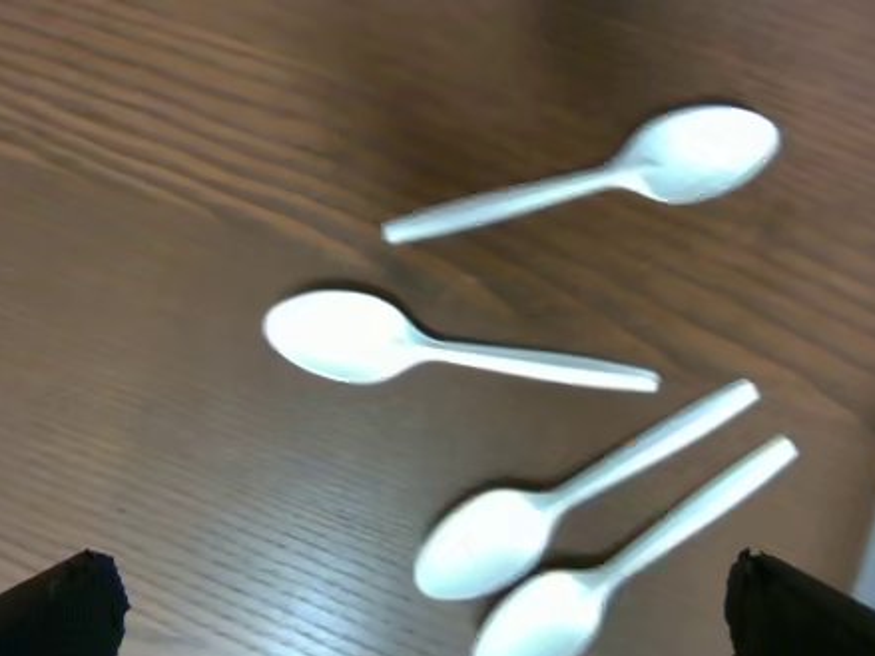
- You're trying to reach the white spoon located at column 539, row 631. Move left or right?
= right
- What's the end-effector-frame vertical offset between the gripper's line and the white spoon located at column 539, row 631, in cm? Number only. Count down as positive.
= 15.4
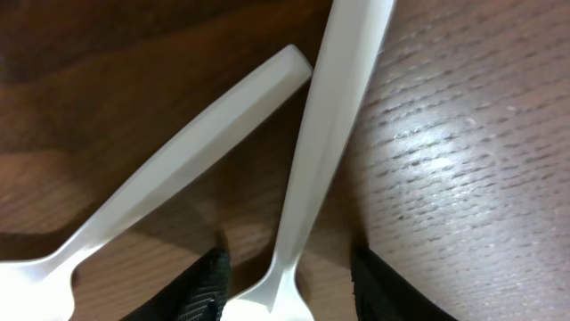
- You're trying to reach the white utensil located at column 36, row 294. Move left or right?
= left
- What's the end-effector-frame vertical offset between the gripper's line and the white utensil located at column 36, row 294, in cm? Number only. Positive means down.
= 1.6
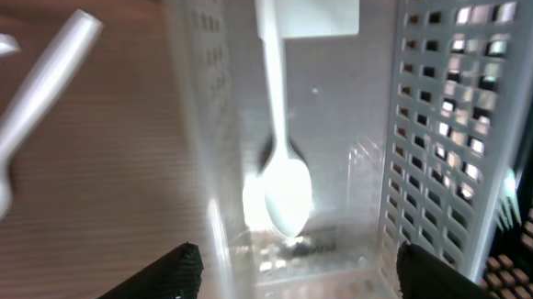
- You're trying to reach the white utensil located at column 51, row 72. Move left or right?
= left
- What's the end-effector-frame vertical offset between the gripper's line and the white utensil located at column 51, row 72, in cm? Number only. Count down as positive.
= -4.1
